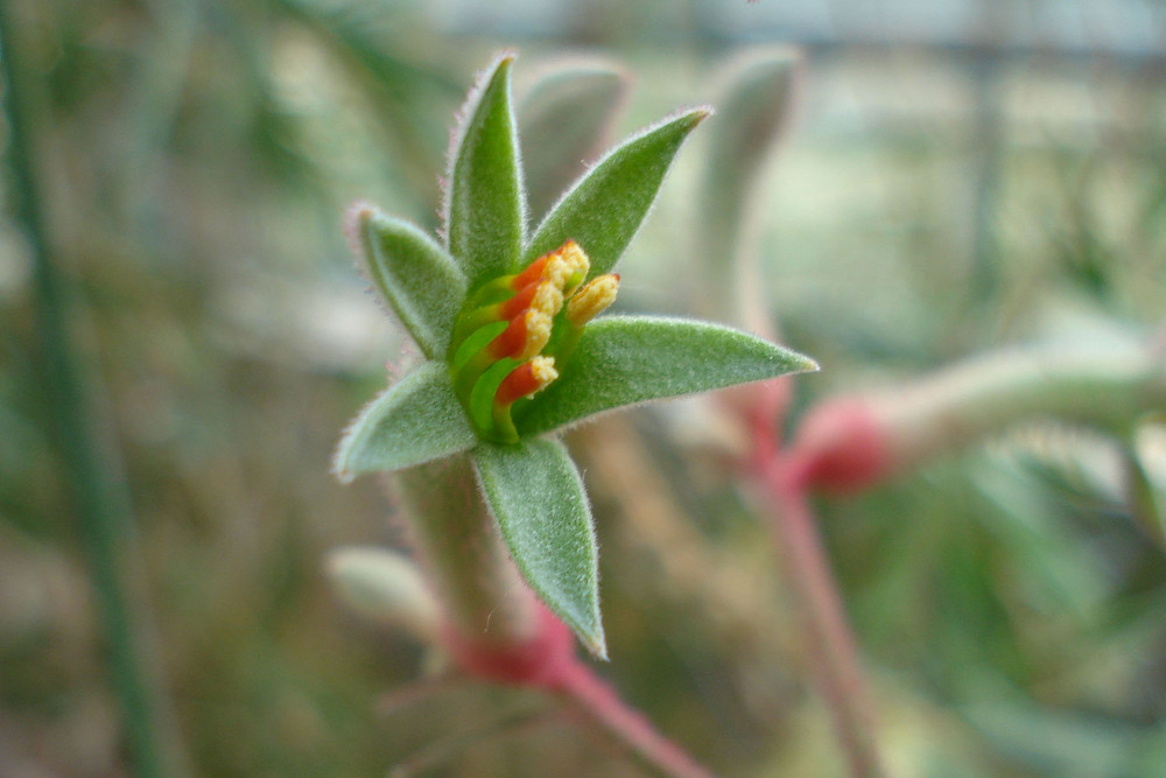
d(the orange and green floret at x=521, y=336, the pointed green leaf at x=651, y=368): 0.9 centimeters
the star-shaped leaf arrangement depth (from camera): 10.1 centimeters
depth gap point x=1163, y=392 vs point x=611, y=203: 4.6 centimeters
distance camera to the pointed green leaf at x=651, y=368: 9.8 centimeters
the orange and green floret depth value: 10.1 centimeters
